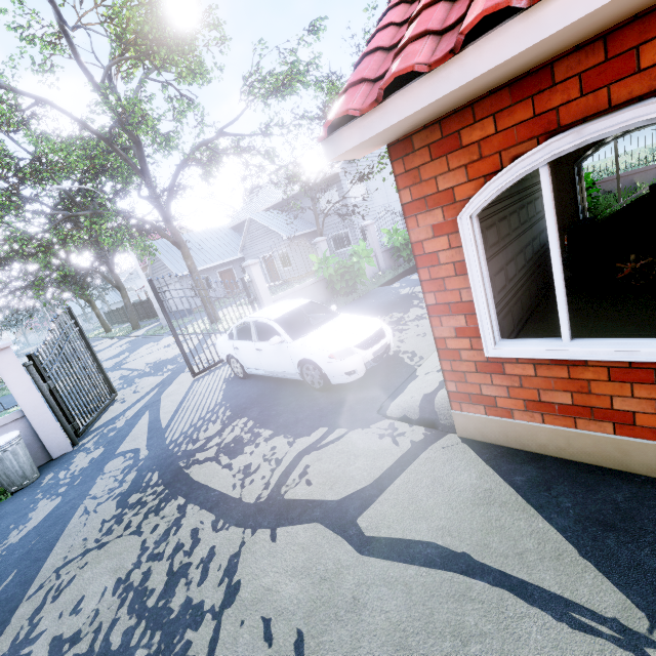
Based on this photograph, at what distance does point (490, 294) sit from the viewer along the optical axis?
114 inches

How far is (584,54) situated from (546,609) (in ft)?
11.1

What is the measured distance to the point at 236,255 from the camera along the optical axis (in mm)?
29344

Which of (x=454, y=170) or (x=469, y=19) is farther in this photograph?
(x=454, y=170)

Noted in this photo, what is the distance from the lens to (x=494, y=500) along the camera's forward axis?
2.84 metres

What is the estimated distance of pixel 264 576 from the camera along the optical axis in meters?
2.84

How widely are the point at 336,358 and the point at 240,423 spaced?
2.07 metres

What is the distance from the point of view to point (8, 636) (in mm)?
3094

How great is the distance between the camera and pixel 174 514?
4.00m

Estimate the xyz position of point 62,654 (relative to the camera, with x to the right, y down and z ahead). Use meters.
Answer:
(-2.23, 2.74, 2.75)

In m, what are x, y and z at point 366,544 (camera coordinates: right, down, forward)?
(0.33, 1.87, 2.83)

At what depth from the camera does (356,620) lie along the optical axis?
2307 millimetres

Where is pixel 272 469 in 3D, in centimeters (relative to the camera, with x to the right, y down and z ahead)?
(-72, 183, 422)

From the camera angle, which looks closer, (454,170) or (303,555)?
(454,170)

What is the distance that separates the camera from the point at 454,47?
1890mm

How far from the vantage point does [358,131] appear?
2.53 m

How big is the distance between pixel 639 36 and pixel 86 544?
6.63 m

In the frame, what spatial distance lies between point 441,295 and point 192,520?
374 cm

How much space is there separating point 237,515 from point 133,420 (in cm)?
524

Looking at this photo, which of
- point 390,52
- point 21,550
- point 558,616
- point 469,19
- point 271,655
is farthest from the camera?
point 21,550

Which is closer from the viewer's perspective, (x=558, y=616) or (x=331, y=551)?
(x=558, y=616)

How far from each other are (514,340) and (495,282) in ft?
5.41

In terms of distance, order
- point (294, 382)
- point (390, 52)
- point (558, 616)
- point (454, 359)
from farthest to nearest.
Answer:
point (294, 382)
point (454, 359)
point (390, 52)
point (558, 616)
